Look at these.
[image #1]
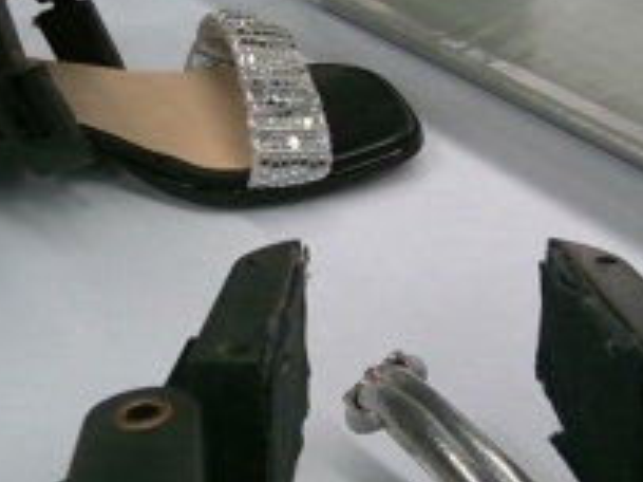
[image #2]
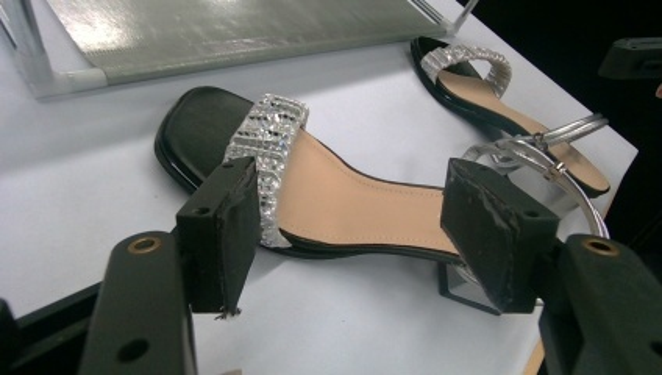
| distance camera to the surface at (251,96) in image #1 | 10 inches. |
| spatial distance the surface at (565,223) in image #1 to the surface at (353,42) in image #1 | 6 inches. |
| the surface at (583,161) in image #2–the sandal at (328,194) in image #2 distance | 9 inches. |
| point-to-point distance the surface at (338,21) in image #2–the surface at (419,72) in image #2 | 4 inches. |
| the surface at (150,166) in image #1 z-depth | 11 inches. |
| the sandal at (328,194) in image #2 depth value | 8 inches. |
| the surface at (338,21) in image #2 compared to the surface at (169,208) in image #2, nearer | The surface at (169,208) in image #2. |
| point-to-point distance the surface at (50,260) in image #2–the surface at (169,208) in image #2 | 2 inches. |
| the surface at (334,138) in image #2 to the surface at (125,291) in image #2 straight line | 8 inches. |
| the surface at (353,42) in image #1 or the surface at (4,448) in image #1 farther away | The surface at (353,42) in image #1. |
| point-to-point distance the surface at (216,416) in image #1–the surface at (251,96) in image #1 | 8 inches. |
